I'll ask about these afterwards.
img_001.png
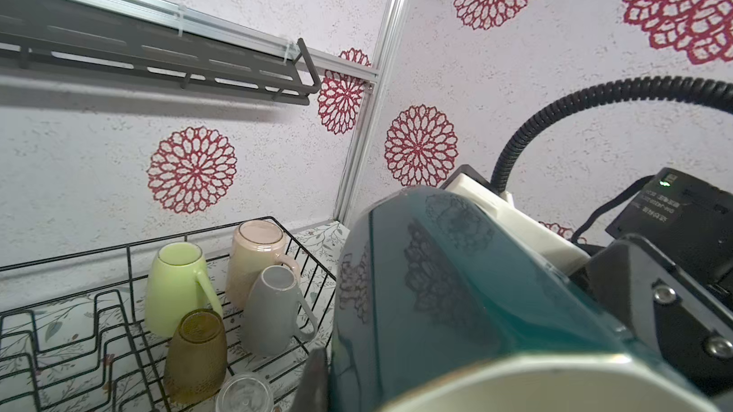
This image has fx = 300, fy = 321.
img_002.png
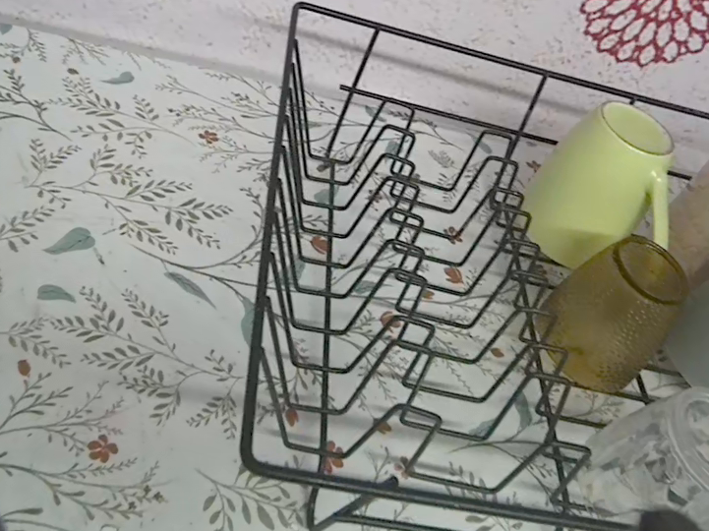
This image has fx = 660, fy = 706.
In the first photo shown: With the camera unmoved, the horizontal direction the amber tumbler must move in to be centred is right.
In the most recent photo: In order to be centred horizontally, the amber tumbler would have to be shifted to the left.
